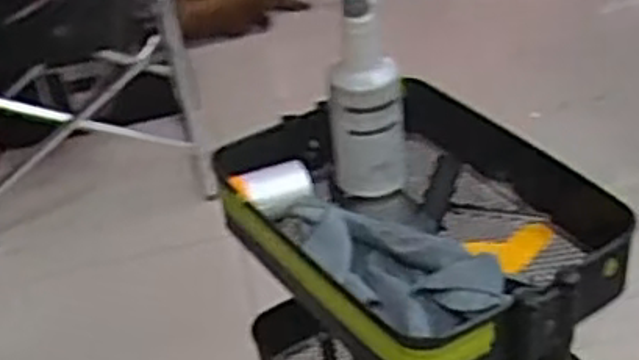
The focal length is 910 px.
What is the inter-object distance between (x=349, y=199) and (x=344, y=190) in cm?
1.3

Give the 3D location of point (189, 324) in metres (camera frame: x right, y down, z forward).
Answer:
(-0.312, 0.351, 2.229)

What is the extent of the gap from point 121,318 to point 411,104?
1297 millimetres

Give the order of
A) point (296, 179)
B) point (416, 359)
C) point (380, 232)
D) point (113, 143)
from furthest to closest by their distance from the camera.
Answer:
point (113, 143) > point (296, 179) > point (380, 232) > point (416, 359)

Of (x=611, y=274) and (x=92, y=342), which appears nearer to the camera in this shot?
(x=611, y=274)

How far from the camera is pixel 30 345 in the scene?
2.160 m

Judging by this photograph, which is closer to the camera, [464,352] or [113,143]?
[464,352]

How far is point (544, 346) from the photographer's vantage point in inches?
34.27

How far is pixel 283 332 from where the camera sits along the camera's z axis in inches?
50.41

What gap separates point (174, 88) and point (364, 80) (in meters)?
1.909

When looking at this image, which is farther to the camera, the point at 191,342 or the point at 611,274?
the point at 191,342

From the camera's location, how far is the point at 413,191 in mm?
1209

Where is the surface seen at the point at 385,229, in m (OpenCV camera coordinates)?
(0.073, 0.055, 1.007)

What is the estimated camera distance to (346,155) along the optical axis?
110.9 centimetres

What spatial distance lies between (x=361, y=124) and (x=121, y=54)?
181.9 centimetres

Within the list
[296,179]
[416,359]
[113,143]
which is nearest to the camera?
[416,359]

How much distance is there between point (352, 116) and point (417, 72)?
6.325ft

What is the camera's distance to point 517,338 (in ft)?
2.773

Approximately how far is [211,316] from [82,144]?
82.5 centimetres

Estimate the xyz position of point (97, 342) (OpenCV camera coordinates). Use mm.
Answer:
(-519, 382, 2181)

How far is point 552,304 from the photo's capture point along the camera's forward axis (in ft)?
2.772

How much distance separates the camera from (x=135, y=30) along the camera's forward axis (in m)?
2.688

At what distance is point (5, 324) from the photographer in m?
2.213
